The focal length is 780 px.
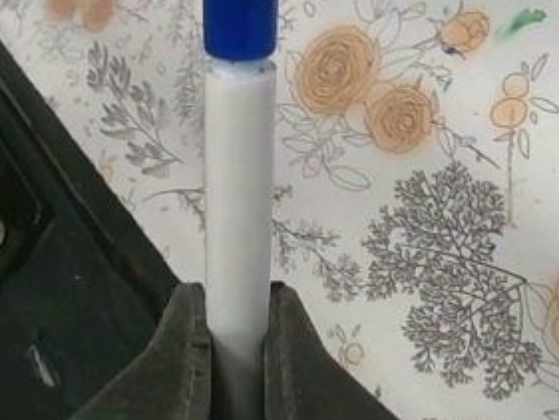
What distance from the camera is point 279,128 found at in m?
0.335

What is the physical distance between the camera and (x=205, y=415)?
0.088 m

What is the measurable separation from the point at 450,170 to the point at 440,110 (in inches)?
0.94

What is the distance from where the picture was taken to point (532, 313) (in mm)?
253

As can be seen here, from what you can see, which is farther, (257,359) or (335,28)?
(335,28)

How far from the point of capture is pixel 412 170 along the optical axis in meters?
0.292

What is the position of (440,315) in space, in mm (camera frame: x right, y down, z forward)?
(55, 36, 271)

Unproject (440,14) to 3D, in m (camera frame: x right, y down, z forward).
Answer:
(0.062, -0.075, 0.301)

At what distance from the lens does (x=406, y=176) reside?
0.961ft

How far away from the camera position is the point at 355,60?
0.320m

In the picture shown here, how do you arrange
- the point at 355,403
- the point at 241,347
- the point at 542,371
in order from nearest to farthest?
the point at 355,403
the point at 241,347
the point at 542,371

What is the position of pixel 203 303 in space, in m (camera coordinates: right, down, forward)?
(-0.013, 0.015, 0.129)

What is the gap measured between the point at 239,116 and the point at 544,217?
0.183 metres

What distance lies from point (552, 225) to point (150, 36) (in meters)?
0.234

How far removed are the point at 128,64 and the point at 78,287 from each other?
0.119 meters

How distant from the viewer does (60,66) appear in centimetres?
44.5

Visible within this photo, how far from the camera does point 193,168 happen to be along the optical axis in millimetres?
360

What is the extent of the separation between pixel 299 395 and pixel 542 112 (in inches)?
8.02

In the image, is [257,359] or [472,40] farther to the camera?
[472,40]

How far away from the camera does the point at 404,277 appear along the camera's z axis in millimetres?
283

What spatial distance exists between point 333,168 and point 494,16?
8.3cm

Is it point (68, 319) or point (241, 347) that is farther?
point (68, 319)

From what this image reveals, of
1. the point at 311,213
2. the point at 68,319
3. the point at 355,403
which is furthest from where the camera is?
the point at 68,319
